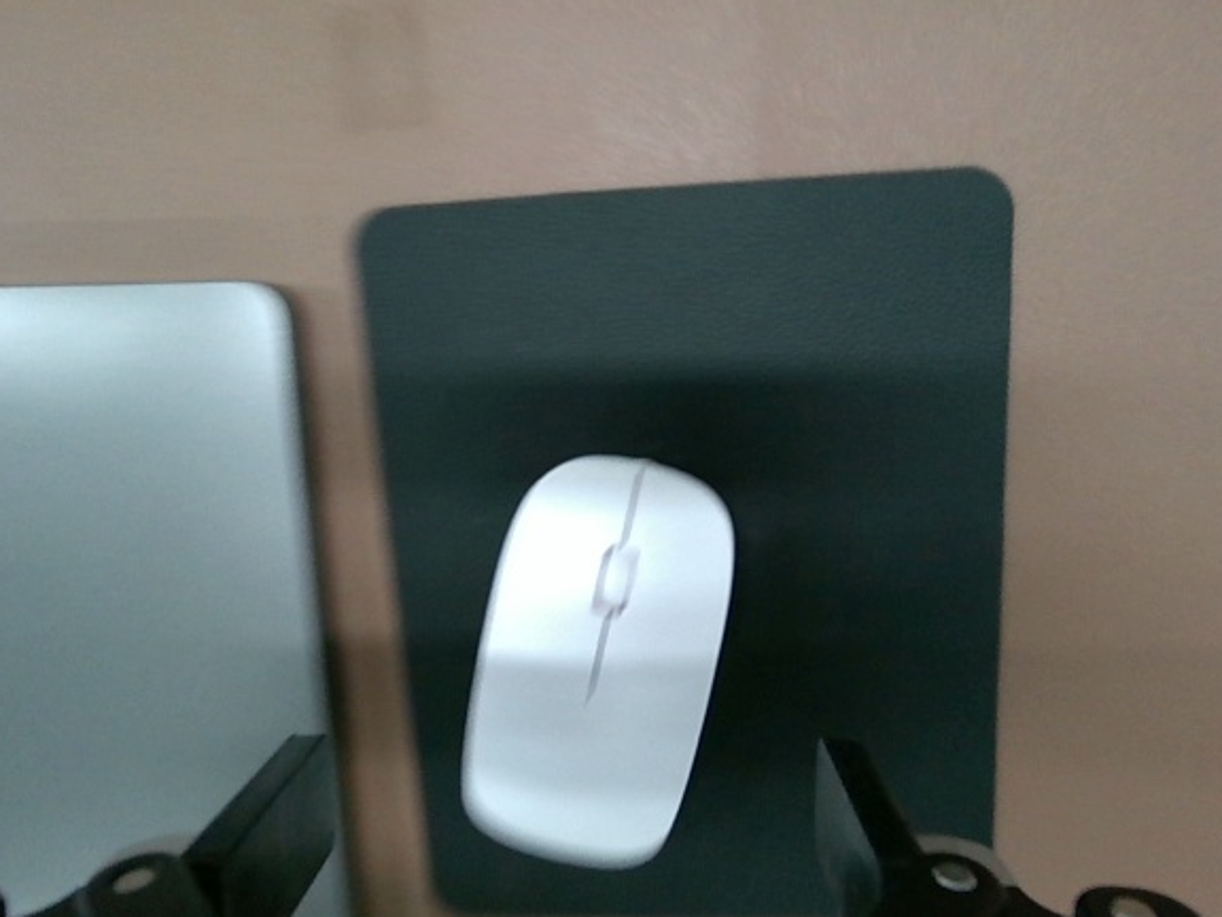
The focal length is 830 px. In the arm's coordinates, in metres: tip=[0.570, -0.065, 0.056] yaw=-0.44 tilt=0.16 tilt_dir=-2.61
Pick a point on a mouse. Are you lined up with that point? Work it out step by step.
Mouse: at (614, 574)
Where the gripper would land: (606, 639)
Gap right in the image ≈ 0.002 m
Gap up in the image ≈ 0.019 m
Image right, in the arm's axes = (cos(yaw), sin(yaw)) = (cos(-0.44), sin(-0.44)) = (0.905, -0.426)
Image up, in the arm's axes = (-sin(yaw), cos(yaw)) = (0.426, 0.905)
Move = gap right × image right + gap up × image up = 0.002 × (0.905, -0.426) + 0.019 × (0.426, 0.905) = (0.010, 0.016) m
Target = tip + move = (0.570, -0.065) + (0.010, 0.016) = (0.580, -0.049) m
Distance to move = √(0.010² + 0.016²) = 0.019 m
Lined up (within 0.02 m)? 0.019 < 0.02, so yes
